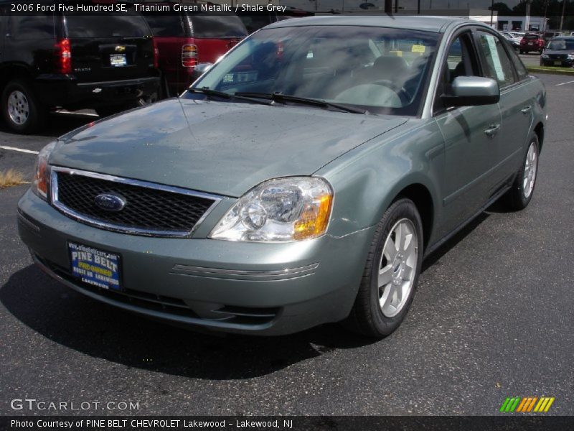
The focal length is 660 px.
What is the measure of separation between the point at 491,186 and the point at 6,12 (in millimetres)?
7174

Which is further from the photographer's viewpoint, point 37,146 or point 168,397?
point 37,146

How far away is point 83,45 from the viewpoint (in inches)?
336

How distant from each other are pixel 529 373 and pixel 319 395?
1.00 m

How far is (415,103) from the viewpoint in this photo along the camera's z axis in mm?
3703

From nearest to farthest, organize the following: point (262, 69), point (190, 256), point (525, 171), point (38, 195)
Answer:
point (190, 256) < point (38, 195) < point (262, 69) < point (525, 171)

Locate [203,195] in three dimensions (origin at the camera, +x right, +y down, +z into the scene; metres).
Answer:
(-0.35, -0.09, 2.75)

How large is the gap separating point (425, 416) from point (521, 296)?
152 centimetres

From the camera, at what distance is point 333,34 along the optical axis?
4266mm

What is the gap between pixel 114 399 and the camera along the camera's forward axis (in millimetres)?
2752

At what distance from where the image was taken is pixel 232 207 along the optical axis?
2707mm

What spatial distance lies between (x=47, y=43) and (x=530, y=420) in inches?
302

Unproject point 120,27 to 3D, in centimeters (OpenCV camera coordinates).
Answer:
(-231, -260, 909)

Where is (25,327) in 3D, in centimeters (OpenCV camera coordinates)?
(-135, 58, 338)

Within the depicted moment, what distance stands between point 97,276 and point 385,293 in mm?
1393

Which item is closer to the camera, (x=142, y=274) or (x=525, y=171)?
(x=142, y=274)

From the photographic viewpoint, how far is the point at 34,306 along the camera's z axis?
143 inches

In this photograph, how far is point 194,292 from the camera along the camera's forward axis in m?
2.68

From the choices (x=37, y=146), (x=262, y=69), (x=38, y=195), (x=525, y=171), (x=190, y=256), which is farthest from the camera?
(x=37, y=146)

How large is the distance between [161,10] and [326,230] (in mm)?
8954

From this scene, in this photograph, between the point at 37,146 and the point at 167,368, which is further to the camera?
the point at 37,146

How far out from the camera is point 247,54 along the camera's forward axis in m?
4.47

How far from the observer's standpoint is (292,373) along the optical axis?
300 centimetres
